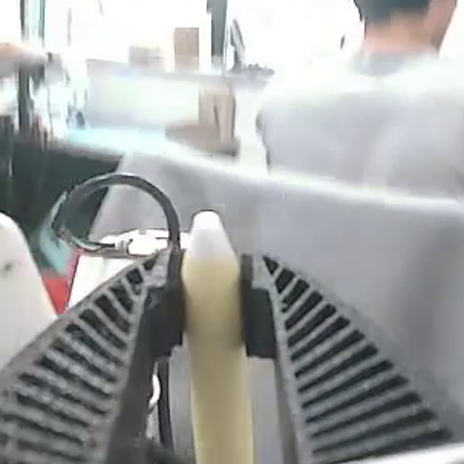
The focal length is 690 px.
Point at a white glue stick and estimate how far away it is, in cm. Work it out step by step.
Location: (216, 339)
Edges: (191, 369), (246, 365)
Apparent span = √((246 - 191)² + (369 - 365)²) = 55 px
Real span ≈ 1.1 cm
Depth = focal length × real span / apparent span = 690 × 1.1 / 55 = 13.8 cm
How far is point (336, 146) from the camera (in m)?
0.952
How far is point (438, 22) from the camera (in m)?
1.033
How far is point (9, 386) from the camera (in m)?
0.091
